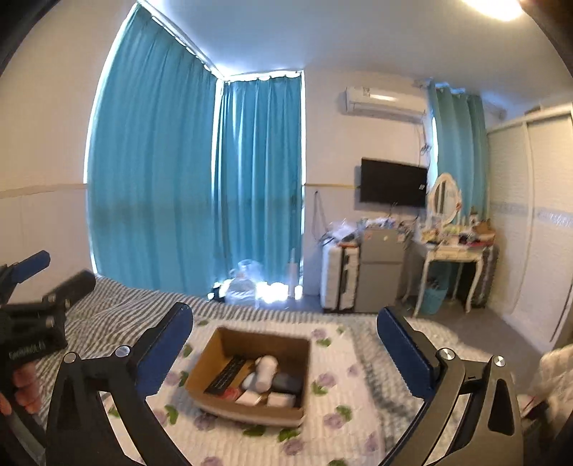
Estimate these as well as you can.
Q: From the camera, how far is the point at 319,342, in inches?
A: It's 21.9 in away.
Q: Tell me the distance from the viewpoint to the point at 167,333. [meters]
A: 0.077 m or so.
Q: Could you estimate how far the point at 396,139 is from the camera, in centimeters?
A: 188.5 cm, roughly.
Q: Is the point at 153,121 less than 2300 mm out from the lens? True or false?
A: True.
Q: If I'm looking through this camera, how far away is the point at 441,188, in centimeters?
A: Depth: 177.8 cm.
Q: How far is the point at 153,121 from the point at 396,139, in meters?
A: 2.173 m or so.
